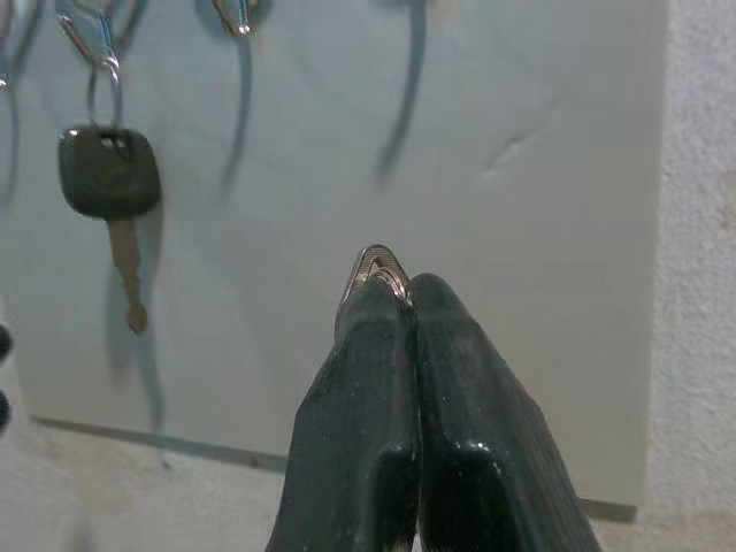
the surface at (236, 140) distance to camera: 6.6 in.
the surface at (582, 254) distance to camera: 5.4 in.
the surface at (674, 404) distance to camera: 5.5 in.
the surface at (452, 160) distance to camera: 5.6 in.
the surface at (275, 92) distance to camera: 6.3 in.
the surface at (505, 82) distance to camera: 5.3 in.
